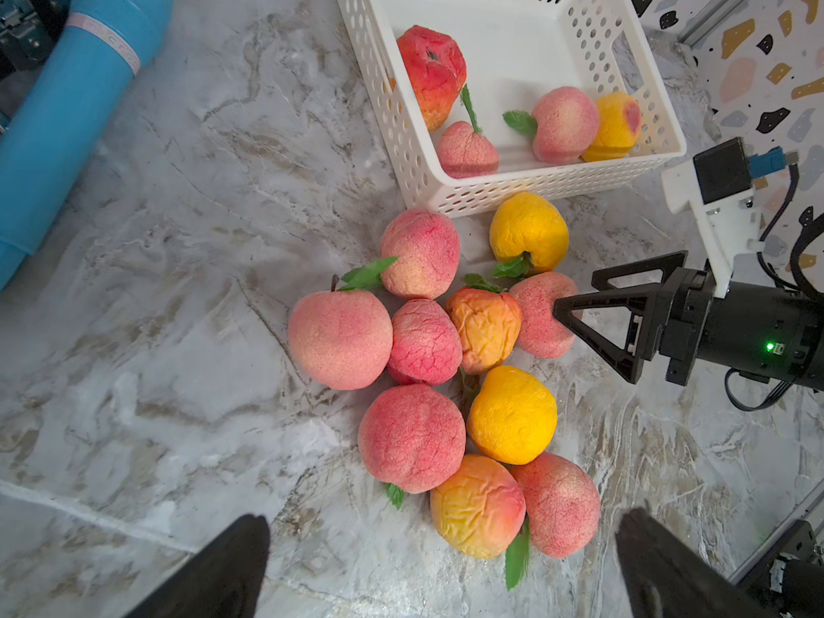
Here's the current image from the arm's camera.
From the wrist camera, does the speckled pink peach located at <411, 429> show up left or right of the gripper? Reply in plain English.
The answer is left.
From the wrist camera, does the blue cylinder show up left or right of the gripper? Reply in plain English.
The answer is left.
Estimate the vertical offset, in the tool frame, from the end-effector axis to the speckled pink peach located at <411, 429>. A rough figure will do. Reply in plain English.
Move the gripper 74mm down.
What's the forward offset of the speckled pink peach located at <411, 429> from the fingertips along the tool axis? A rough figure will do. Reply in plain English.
About 119mm.
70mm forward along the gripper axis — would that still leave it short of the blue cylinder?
Yes
